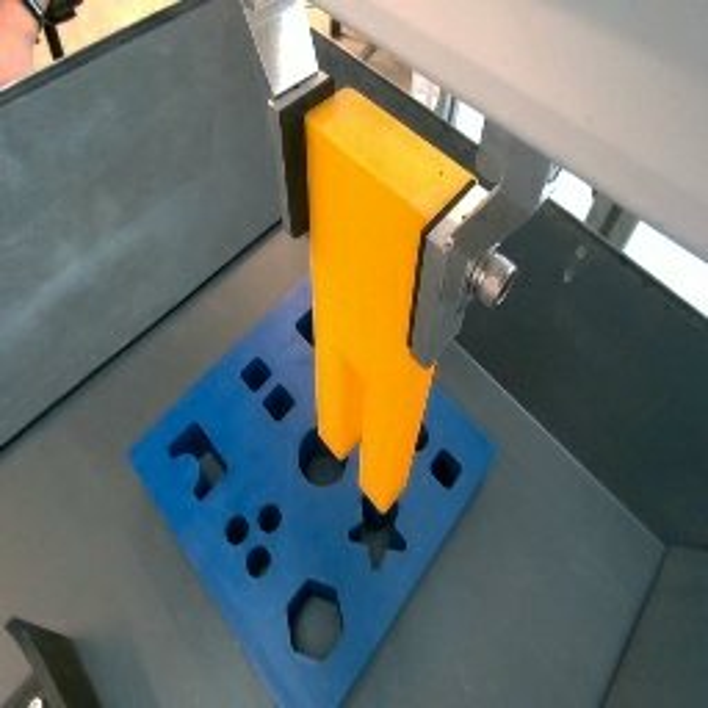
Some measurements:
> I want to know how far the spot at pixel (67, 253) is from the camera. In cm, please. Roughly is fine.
44 cm.
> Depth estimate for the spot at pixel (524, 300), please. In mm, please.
411 mm.
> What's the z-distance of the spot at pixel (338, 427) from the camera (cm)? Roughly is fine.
23 cm.
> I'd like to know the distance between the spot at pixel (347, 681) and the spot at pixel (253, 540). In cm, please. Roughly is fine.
10 cm.
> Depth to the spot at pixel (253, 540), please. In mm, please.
338 mm.
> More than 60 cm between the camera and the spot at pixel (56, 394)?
No.
